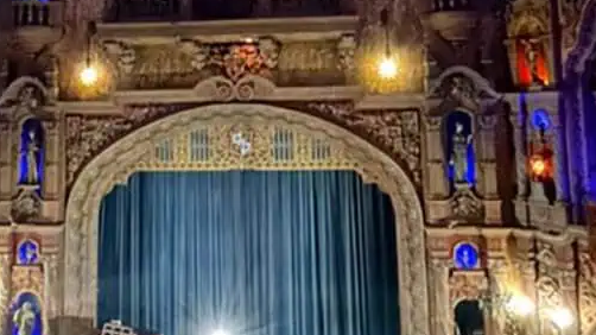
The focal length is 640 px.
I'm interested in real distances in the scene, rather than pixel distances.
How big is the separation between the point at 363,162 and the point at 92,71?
7.67 m

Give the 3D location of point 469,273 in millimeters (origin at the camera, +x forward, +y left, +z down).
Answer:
(16762, -4274, 2662)

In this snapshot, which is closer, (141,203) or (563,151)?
(563,151)

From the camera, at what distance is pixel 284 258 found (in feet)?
61.8

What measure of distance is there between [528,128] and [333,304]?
710cm

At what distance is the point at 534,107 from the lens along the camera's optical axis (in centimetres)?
1588

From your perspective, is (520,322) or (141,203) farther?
(141,203)

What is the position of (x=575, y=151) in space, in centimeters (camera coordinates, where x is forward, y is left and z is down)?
(1520, -624, -38)

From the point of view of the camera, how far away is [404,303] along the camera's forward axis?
17313mm

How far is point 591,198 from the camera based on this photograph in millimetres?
15009

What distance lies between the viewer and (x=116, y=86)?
17.0 m

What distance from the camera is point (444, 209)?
55.1 ft

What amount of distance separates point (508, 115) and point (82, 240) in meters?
11.7

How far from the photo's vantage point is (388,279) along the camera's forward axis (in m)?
18.3

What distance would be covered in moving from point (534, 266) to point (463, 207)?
213 cm

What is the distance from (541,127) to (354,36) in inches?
199

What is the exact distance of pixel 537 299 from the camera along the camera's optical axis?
16.0 meters

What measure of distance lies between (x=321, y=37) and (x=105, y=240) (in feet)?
28.4

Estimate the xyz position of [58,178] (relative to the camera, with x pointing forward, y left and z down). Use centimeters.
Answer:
(1695, 651, 31)

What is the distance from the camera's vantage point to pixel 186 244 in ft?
62.1
